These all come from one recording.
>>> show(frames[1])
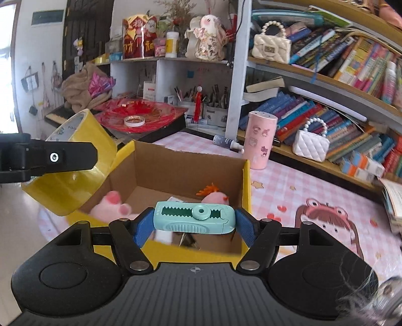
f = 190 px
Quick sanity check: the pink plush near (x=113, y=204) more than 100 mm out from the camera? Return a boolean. true
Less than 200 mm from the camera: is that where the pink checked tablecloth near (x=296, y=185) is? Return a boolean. false
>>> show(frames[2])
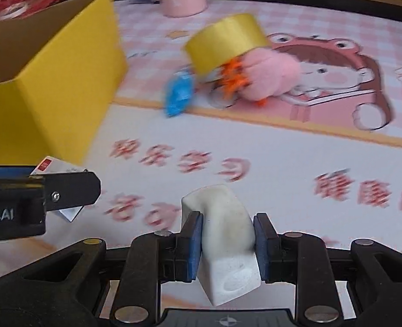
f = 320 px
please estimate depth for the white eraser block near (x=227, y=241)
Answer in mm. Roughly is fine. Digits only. 122
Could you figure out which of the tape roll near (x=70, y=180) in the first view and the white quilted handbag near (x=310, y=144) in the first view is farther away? white quilted handbag
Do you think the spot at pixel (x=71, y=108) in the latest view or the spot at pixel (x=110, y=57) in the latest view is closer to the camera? spot at pixel (x=71, y=108) in the latest view
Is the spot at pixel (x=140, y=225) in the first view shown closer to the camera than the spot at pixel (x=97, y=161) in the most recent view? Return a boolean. true
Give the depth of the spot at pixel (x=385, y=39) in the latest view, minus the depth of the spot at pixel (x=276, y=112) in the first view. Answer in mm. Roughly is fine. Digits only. -199
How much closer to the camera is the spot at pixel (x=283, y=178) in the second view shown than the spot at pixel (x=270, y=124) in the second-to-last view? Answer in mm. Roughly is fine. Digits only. 212
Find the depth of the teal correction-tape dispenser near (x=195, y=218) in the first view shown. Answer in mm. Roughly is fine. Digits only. 120
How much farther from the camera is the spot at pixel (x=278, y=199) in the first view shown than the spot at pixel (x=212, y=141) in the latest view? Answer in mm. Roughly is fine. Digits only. 121
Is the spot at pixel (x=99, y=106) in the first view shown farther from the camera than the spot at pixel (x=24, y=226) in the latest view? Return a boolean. true
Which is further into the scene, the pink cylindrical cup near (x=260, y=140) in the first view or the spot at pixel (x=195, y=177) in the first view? pink cylindrical cup near (x=260, y=140) in the first view
